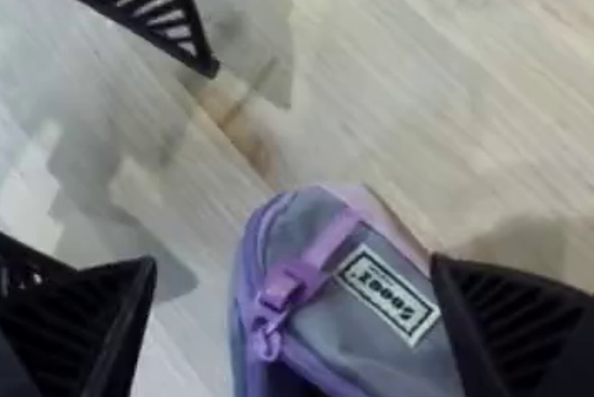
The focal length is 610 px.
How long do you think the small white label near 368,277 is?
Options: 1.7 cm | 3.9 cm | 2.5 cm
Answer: 3.9 cm
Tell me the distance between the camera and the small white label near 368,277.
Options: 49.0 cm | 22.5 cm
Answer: 22.5 cm
